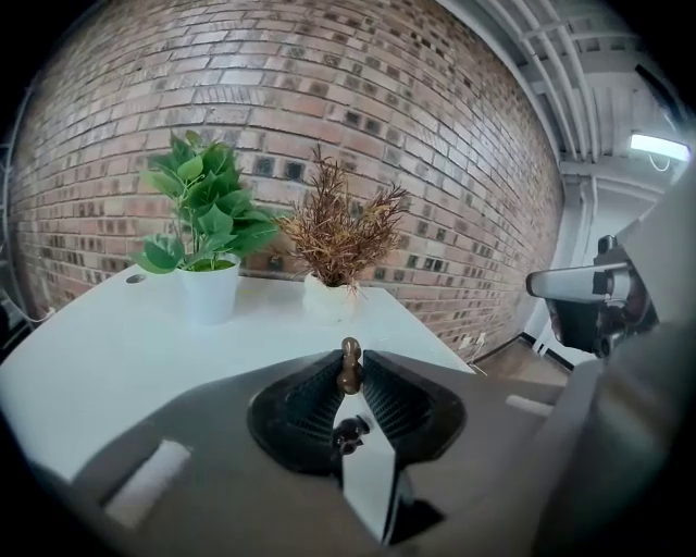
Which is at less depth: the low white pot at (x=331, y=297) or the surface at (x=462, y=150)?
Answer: the low white pot at (x=331, y=297)
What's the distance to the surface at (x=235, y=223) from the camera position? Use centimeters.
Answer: 23.1 cm
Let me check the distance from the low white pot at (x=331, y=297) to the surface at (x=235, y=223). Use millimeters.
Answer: 205 mm
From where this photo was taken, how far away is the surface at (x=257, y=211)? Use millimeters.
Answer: 242 mm
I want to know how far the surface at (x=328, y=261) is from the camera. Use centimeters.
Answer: 25.1 cm
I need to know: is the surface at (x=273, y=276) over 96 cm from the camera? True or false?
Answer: false
